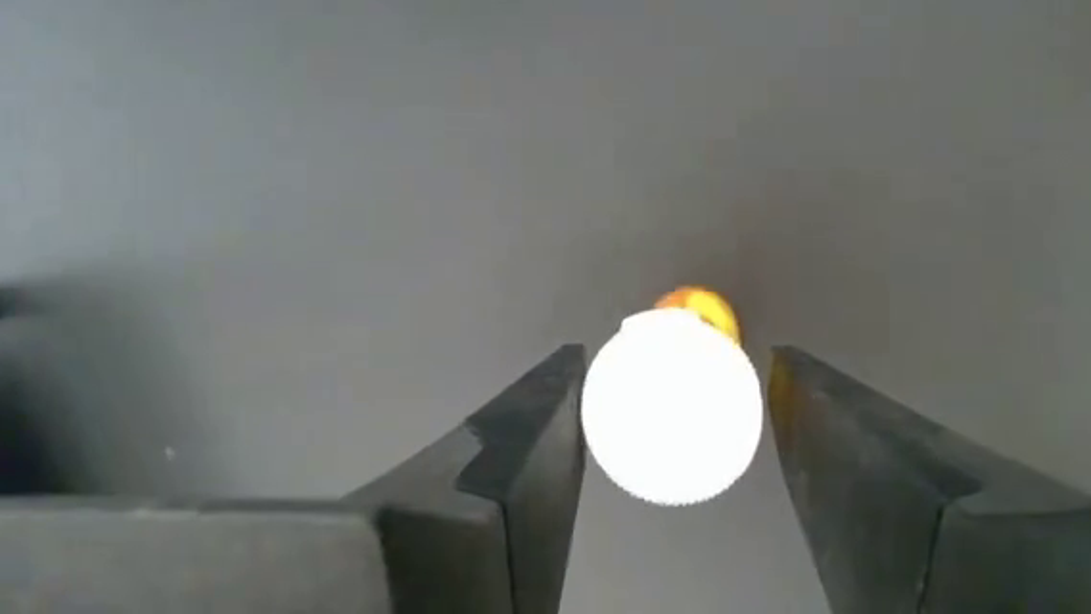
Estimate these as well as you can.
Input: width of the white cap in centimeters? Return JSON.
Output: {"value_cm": 2.7}
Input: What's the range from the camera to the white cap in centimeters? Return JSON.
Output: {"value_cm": 9.4}
